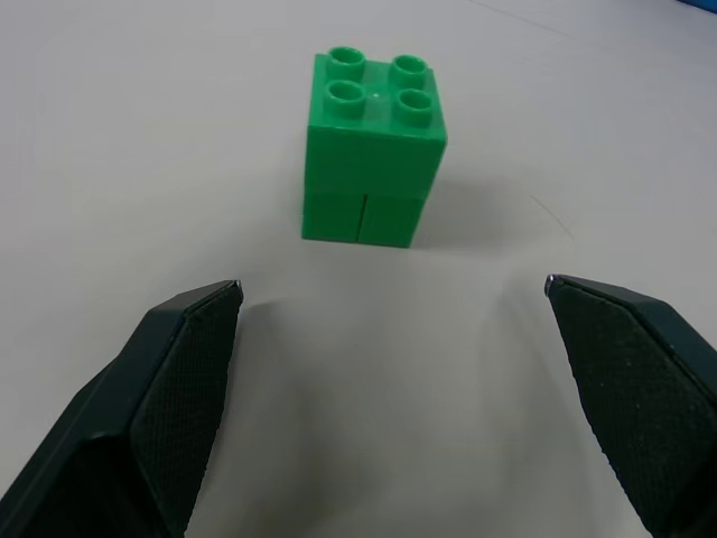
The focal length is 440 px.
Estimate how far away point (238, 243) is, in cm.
12.0
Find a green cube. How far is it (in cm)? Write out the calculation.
Pixel: (373, 157)
Edge pixels: (309, 118), (443, 127)
Span in the image = √((443 − 309)² + (127 − 118)²) = 134 px
Physical span ≈ 3.0 cm
Depth = focal length × physical span ÷ span in the image = 440 × 3.0 ÷ 134 = 9.9 cm
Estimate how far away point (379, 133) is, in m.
0.097
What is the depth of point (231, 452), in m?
0.087
